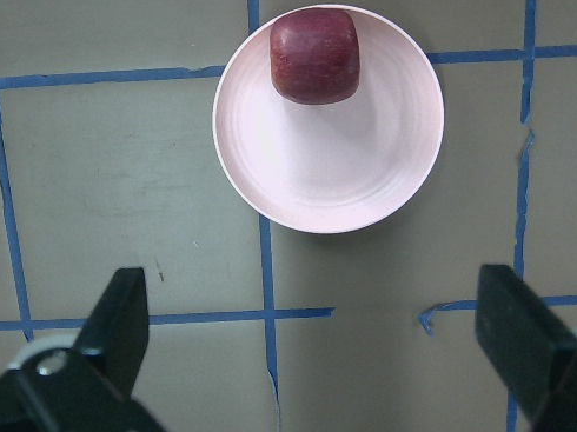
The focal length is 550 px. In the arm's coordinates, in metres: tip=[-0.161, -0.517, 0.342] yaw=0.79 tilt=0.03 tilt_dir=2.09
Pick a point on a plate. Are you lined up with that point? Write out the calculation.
Plate: at (323, 167)
Spot straight below the gripper: (289, 124)
Gap right in the picture ~ 0.030 m
Gap up in the picture ~ -0.040 m
Picture right, in the arm's axes = (cos(yaw), sin(yaw)) = (cos(0.79), sin(0.79)) = (0.704, 0.710)
Picture up, in the arm's axes = (-sin(yaw), cos(yaw)) = (-0.710, 0.704)
Move = gap right * picture right + gap up * picture up = 0.030 * (0.704, 0.710) + (-0.040) * (-0.710, 0.704) = (0.050, -0.007) m
Target = tip + move = (-0.161, -0.517) + (0.050, -0.007) = (-0.111, -0.524) m
Distance to move = sqrt(0.050**2 + (-0.007)**2) = 0.050 m
Lined up (within 0.02 m)? 0.050 >= 0.02, so no
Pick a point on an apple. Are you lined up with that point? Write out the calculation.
Apple: at (314, 55)
Spot straight below the gripper: (289, 124)
Gap right in the picture ~ 0.018 m
Gap up in the picture ~ 0.060 m
Picture right, in the arm's axes = (cos(yaw), sin(yaw)) = (cos(0.79), sin(0.79)) = (0.704, 0.710)
Picture up, in the arm's axes = (-sin(yaw), cos(yaw)) = (-0.710, 0.704)
Move = gap right * picture right + gap up * picture up = 0.018 * (0.704, 0.710) + 0.060 * (-0.710, 0.704) = (-0.030, 0.055) m
Target = tip + move = (-0.161, -0.517) + (-0.030, 0.055) = (-0.191, -0.462) m
Distance to move = sqrt((-0.030)**2 + 0.055**2) = 0.063 m
Lined up (within 0.02 m)? 0.063 >= 0.02, so no
